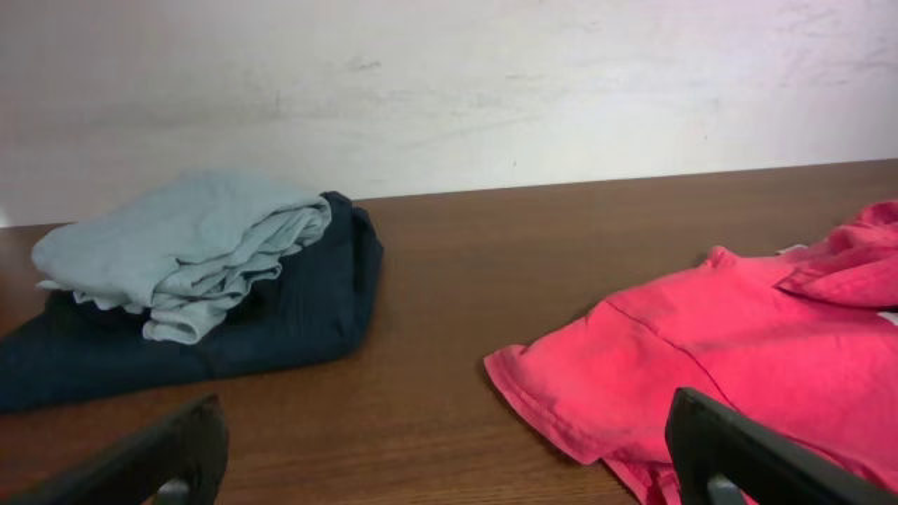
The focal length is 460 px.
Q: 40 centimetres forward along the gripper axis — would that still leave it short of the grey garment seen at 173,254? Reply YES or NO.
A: NO
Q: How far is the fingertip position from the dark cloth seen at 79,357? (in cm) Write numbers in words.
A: Thirty-four centimetres
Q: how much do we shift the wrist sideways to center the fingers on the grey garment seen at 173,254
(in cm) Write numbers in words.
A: Left by twenty centimetres
